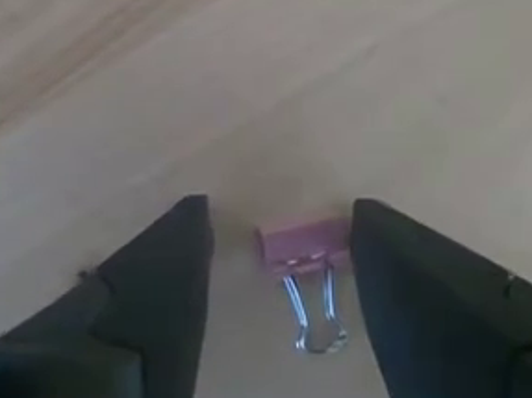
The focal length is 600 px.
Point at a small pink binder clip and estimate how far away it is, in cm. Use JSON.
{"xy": [306, 247], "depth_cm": 10.3}
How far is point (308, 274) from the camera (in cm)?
10.3
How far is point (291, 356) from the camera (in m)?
0.103
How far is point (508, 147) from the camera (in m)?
0.105
